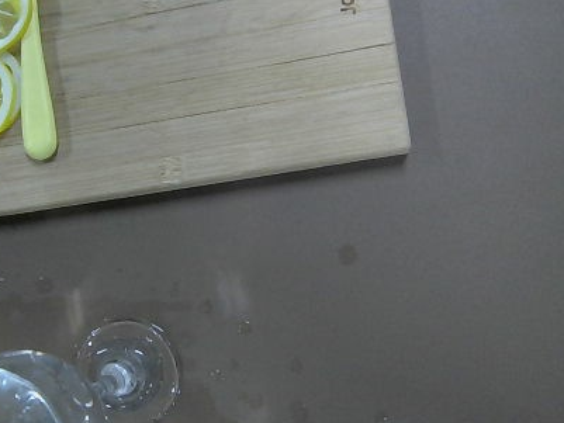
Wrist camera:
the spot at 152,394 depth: 41 cm
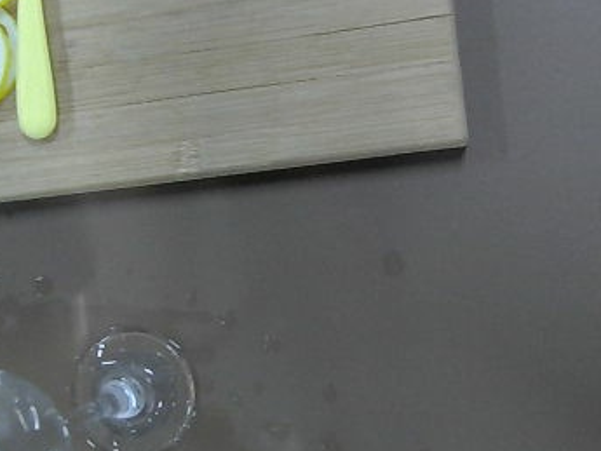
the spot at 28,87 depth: 44 cm
